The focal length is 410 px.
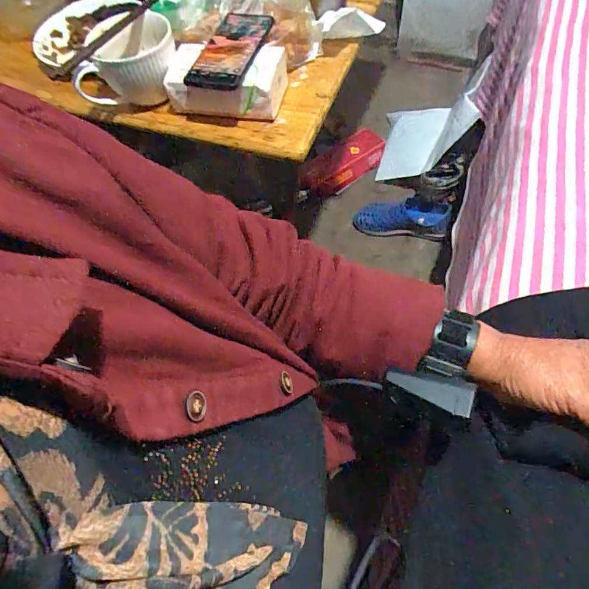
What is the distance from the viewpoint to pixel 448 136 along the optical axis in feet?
3.624

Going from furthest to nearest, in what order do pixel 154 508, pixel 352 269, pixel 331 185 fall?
pixel 331 185, pixel 352 269, pixel 154 508

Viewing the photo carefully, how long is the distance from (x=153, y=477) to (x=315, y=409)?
0.169 m

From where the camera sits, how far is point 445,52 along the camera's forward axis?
1701mm

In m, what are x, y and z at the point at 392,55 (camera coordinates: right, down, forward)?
(0.406, -0.993, 1.723)

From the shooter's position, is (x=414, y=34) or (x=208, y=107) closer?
(x=208, y=107)

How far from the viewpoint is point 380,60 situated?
1.263 m

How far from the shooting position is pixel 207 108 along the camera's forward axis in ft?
2.043

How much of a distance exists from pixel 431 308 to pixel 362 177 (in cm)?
104.7

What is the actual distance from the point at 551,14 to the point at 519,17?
0.621 ft

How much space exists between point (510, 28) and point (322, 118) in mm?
536

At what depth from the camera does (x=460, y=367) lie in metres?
0.337

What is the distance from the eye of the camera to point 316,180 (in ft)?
4.362

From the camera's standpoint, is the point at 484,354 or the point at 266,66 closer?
the point at 484,354

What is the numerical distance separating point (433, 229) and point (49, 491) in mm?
1134

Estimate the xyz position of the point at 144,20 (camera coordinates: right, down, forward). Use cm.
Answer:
(-23.8, -43.5, 65.8)

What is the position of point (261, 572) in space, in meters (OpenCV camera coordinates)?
(-0.019, 0.159, 0.236)

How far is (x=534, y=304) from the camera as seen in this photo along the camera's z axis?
0.411 m

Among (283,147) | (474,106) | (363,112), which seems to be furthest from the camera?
(363,112)

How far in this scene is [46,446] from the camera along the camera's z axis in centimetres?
15.7

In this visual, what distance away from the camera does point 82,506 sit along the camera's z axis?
0.164 m

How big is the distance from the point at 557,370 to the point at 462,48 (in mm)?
1801

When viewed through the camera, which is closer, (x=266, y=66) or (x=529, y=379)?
(x=529, y=379)
